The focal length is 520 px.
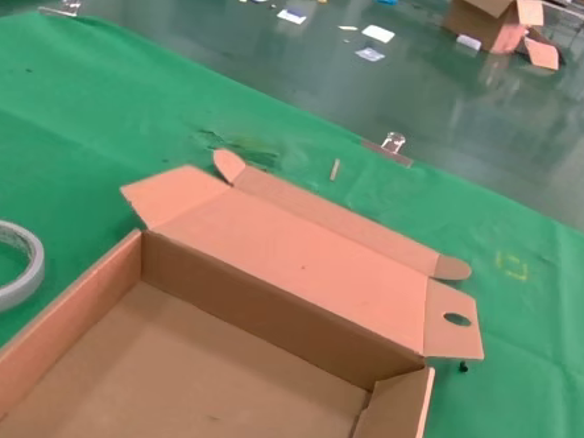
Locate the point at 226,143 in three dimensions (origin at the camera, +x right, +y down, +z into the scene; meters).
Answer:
(-0.080, -0.091, 0.642)

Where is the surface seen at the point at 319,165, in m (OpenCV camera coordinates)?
(0.035, -0.066, 0.655)

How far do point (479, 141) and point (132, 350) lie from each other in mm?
2916

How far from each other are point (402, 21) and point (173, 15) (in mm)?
1963

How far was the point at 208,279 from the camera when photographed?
0.409 m

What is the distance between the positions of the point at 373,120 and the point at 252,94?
2.146 meters

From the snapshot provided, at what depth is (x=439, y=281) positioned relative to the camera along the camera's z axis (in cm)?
53.3

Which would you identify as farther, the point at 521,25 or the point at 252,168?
the point at 521,25

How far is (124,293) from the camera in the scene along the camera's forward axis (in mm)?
413

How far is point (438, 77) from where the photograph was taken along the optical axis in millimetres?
3608

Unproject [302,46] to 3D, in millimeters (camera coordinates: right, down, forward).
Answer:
(70, -1086, 3374)

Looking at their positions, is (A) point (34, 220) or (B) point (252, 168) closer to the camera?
(A) point (34, 220)

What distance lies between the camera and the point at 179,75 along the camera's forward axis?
0.749 metres

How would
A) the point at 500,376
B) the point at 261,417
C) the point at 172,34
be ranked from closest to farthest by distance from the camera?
the point at 261,417 → the point at 500,376 → the point at 172,34

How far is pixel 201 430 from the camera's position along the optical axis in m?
0.339

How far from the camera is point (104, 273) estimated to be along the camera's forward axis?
14.56 inches

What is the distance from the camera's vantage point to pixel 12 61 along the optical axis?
66.6 centimetres

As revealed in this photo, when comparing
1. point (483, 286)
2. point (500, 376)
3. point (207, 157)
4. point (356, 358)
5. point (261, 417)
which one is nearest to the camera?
point (261, 417)

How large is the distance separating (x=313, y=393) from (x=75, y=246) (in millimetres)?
238

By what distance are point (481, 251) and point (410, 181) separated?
0.140m

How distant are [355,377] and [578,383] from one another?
9.07 inches

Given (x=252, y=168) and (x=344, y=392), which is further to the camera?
(x=252, y=168)

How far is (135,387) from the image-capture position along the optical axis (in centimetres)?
35.3
